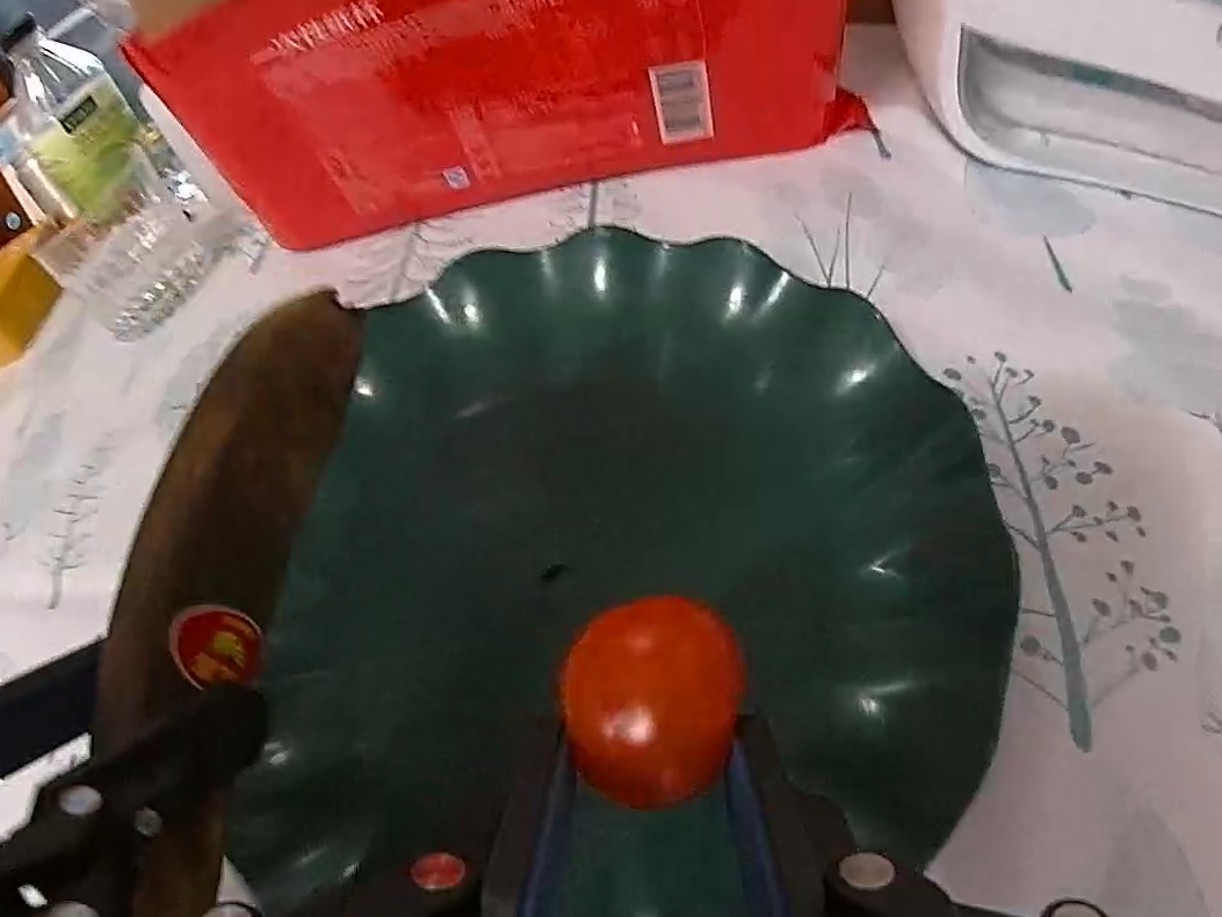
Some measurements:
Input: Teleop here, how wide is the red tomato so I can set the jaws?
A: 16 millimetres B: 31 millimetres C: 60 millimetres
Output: B
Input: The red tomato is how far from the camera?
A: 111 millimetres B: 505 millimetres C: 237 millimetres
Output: A
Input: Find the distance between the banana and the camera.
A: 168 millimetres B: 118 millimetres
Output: B
